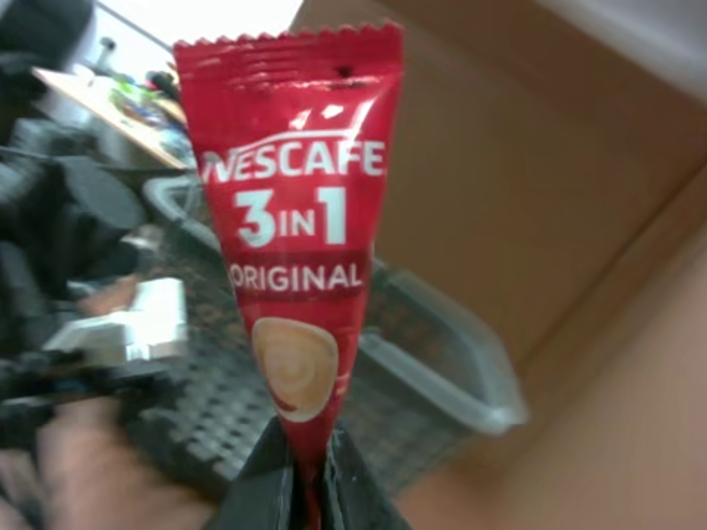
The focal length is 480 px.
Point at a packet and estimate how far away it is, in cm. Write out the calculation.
Pixel: (289, 94)
Opposite edges: (287, 34), (325, 446)
Size in the image = sqrt((325 - 287)^2 + (446 - 34)^2) = 414 px
True size ≈ 6.4 cm
Depth = focal length * true size / size in the image = 480 * 6.4 / 414 = 7.4 cm
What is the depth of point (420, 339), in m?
0.678
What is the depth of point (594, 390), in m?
0.825
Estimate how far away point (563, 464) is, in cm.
79.4
